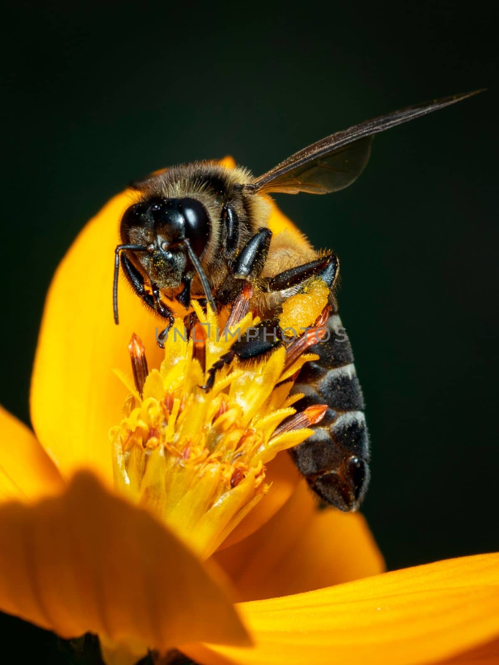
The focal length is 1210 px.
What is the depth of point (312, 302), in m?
0.042
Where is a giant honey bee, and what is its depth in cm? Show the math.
Location: (243, 251)
Edge pixels: (213, 164), (356, 507)
Apparent size = sqrt((356 - 213)^2 + (507 - 164)^2) = 372 px
Physical size ≈ 1.3 cm
Distance from the camera = focal length * physical size / apparent size = 1210 * 1.3 / 372 = 4.2 cm
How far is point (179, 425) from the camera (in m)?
0.039
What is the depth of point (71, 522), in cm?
2.9
